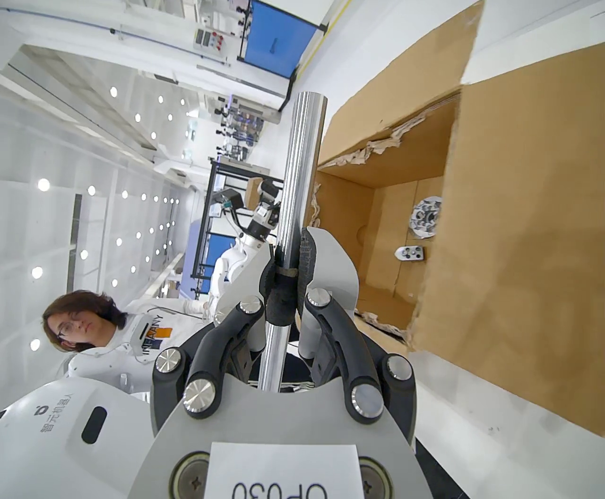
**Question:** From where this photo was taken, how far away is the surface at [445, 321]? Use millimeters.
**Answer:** It's roughly 169 mm from the lens.

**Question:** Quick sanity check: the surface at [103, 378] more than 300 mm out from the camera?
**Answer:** yep

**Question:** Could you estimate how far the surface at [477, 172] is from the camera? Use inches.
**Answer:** It's roughly 6.3 in from the lens.

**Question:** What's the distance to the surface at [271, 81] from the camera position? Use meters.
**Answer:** The camera is 4.264 m from the surface at [271, 81].

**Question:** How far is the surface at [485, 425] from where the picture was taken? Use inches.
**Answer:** The surface at [485, 425] sits about 9.6 in away.

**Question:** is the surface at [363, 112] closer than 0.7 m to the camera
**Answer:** yep

